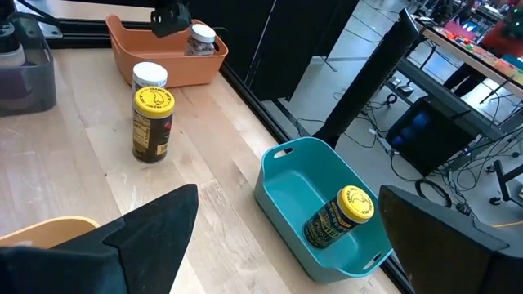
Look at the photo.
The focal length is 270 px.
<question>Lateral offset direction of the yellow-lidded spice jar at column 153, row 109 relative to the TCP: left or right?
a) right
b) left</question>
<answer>b) left</answer>
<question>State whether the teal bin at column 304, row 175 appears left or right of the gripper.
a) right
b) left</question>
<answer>a) right</answer>
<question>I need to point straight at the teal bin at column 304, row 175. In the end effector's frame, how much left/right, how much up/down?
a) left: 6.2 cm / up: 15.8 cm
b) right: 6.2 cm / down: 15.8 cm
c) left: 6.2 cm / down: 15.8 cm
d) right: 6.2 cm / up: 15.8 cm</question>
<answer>b) right: 6.2 cm / down: 15.8 cm</answer>
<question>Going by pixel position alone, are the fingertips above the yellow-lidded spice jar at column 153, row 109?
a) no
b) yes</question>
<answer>a) no</answer>
